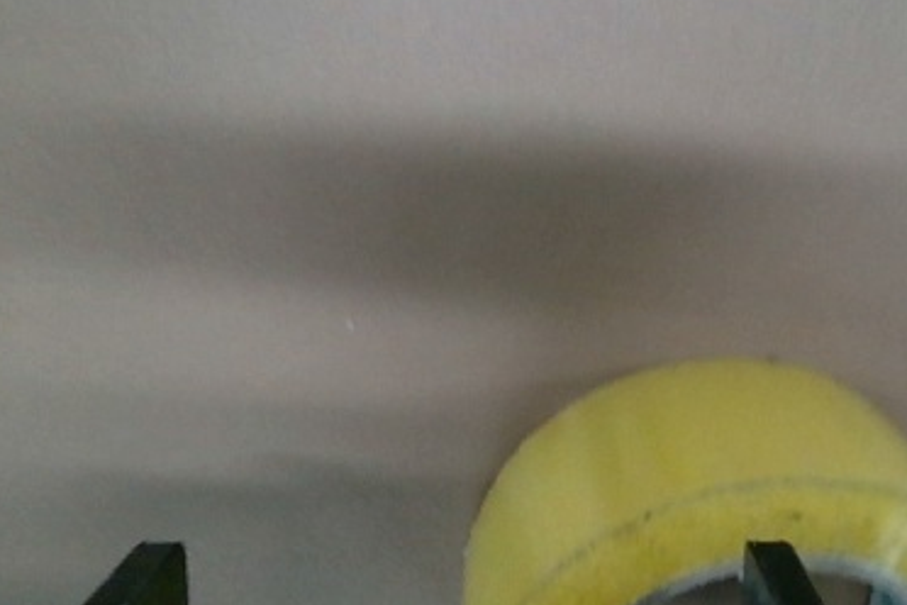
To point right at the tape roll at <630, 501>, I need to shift 3 centimeters right and 1 centimeter up.
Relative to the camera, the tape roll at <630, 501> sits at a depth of 16 centimeters.
